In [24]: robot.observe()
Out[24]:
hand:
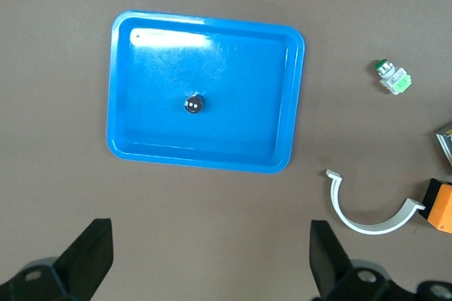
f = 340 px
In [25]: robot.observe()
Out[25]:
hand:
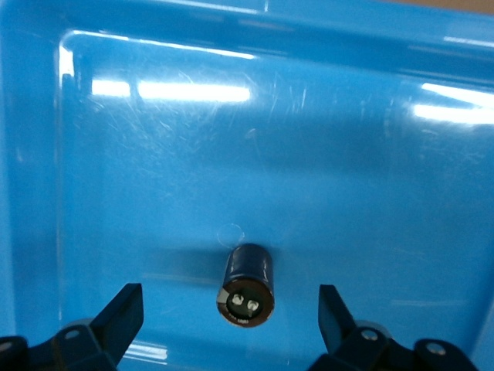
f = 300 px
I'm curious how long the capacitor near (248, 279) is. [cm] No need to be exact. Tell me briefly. Estimated 5 centimeters.
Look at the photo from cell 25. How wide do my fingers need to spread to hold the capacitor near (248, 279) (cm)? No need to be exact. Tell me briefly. Best guess: 3 centimeters.
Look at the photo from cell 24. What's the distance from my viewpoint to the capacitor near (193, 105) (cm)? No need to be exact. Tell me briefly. Approximately 57 centimeters.
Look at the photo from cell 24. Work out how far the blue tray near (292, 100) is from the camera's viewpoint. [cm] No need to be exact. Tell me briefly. Maybe 59 centimeters.
